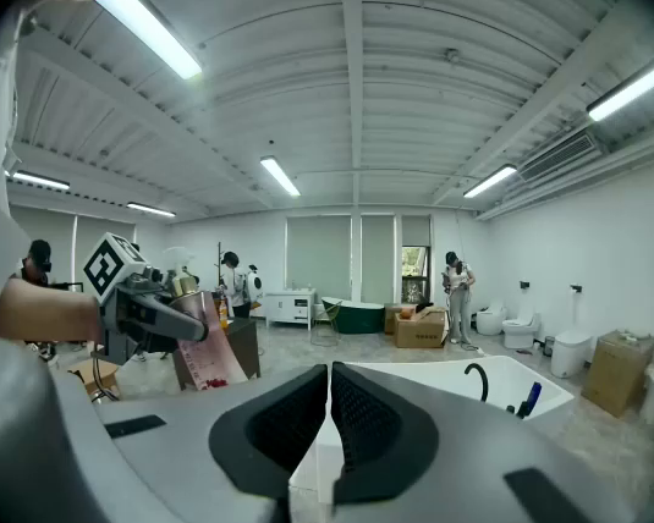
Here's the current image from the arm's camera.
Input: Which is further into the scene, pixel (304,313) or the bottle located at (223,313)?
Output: pixel (304,313)
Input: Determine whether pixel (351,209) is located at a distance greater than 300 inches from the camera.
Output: no
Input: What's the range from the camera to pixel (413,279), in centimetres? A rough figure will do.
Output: approx. 422 centimetres
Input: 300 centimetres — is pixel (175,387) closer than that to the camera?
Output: yes
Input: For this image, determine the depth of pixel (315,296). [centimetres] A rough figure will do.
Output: approx. 423 centimetres
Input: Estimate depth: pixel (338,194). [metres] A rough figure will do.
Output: approx. 3.91 metres
